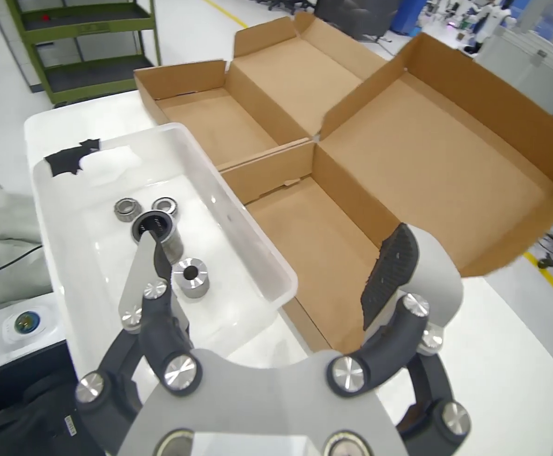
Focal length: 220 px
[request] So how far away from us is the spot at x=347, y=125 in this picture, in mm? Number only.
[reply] 380
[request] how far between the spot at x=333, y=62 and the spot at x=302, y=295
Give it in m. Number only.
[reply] 0.522
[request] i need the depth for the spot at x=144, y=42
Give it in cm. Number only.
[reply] 138.0
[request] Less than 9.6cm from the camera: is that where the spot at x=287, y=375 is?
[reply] Yes.
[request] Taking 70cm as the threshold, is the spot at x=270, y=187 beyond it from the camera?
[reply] No.
